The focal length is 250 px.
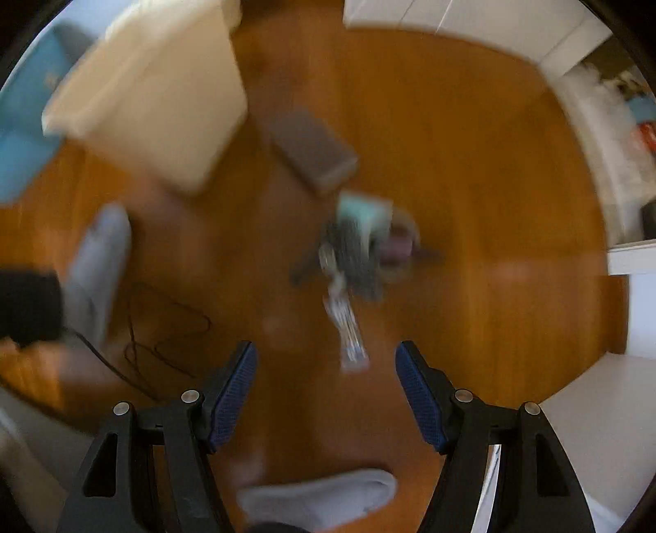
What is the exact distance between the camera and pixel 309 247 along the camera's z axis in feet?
1.230

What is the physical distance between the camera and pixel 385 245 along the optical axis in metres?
0.333

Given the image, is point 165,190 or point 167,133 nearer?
point 167,133

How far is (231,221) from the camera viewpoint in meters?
0.370

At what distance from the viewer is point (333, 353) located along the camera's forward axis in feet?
1.232

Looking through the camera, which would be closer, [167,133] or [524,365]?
[167,133]

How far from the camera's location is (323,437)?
373mm

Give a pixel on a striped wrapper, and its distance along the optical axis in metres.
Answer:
(349, 332), 0.373 metres

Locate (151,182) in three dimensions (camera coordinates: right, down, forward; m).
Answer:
(-0.329, -0.184, 0.365)

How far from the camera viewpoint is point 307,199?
37.5cm

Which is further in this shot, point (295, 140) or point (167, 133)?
point (295, 140)

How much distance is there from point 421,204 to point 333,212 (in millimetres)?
145

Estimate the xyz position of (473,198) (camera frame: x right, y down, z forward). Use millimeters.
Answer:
(260, -146, 381)

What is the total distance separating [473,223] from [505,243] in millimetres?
81

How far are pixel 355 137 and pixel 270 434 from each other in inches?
20.60

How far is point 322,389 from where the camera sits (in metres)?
0.374

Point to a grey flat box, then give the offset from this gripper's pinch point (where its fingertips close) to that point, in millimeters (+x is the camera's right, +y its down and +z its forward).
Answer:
(315, 151), offset (-19, -233, 222)

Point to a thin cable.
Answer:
(131, 326)

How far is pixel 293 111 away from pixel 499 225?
0.425m

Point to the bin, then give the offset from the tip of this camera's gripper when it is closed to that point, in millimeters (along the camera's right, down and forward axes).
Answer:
(160, 102), offset (-182, -229, 48)

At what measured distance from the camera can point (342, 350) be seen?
0.375 metres
